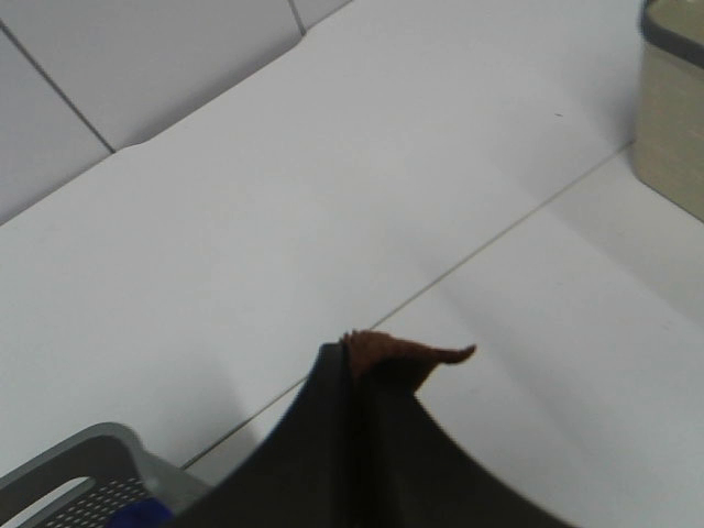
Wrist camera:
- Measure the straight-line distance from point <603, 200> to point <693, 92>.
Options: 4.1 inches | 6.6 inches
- 6.6 inches
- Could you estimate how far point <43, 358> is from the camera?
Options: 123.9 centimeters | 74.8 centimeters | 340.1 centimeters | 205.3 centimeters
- 74.8 centimeters
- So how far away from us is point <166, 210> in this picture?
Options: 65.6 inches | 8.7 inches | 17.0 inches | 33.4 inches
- 33.4 inches
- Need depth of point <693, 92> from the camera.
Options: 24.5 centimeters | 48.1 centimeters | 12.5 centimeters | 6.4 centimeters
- 48.1 centimeters
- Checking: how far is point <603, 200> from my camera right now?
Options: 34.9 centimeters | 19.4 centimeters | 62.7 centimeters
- 62.7 centimeters
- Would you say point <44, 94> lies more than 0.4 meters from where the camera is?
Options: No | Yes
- Yes
